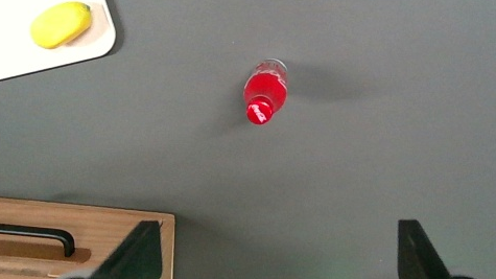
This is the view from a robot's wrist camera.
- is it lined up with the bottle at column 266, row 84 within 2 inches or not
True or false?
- true
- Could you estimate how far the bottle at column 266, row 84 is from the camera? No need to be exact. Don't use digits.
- nineteen inches
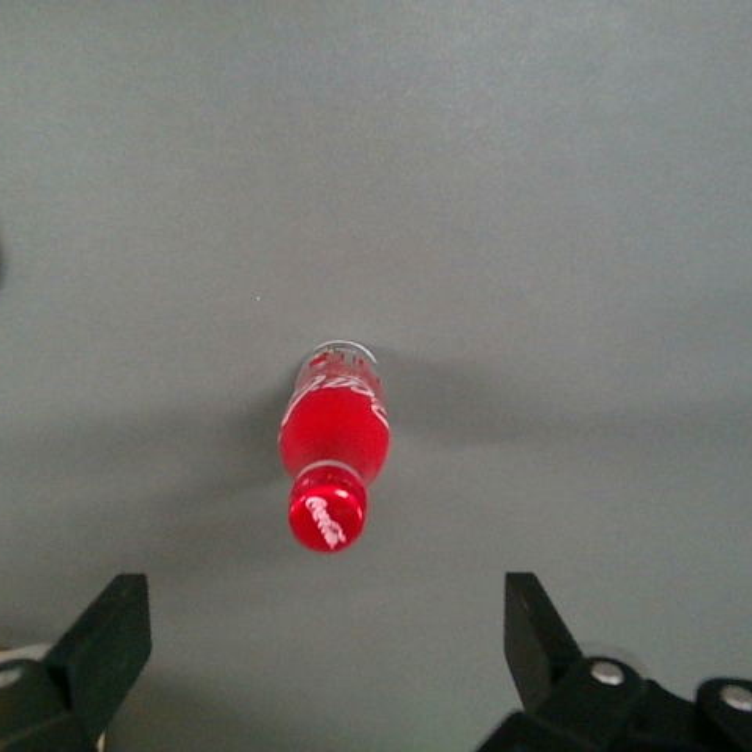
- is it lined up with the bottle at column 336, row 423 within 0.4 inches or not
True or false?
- false
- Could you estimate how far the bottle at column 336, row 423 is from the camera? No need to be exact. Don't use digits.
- ten inches
